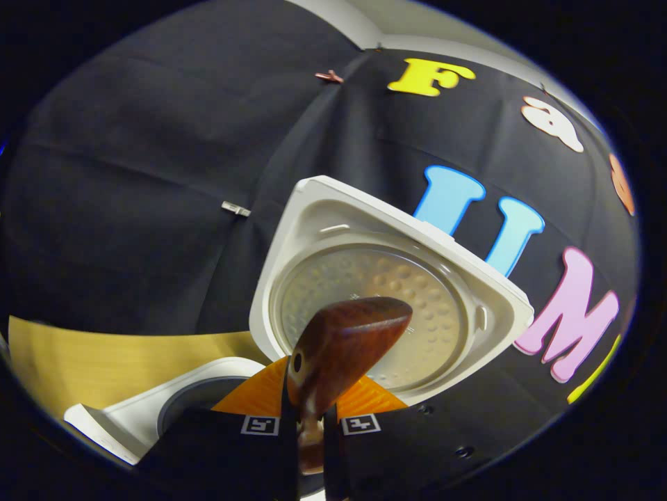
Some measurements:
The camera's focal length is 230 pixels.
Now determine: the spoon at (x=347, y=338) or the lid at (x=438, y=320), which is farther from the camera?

the lid

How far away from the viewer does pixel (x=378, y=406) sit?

around 7.6 centimetres

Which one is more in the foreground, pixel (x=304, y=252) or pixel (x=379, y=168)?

pixel (x=304, y=252)

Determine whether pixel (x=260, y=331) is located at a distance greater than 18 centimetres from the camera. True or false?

true

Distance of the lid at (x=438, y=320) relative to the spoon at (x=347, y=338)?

around 15.3 centimetres

